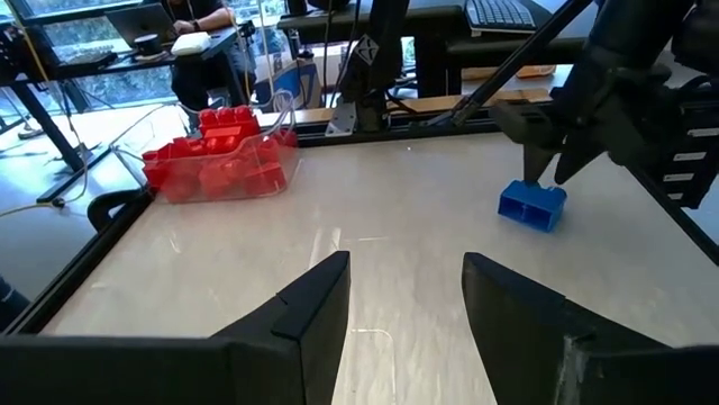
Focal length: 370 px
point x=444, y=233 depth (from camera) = 44.9 cm
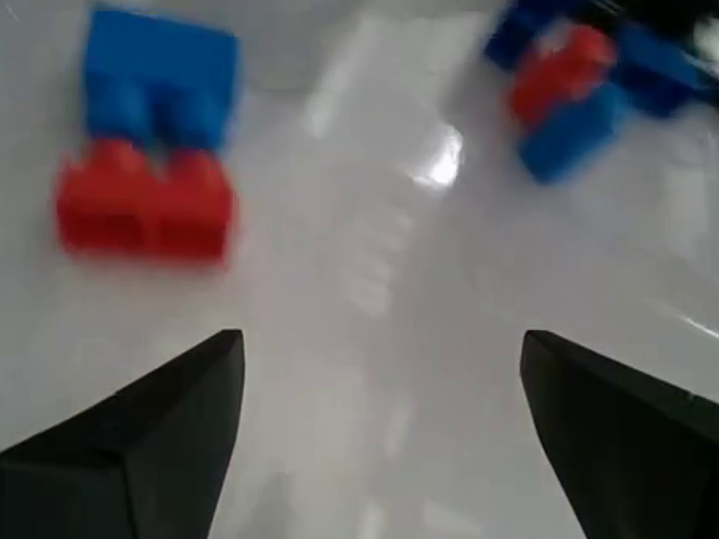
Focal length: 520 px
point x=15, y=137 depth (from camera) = 20.8 cm
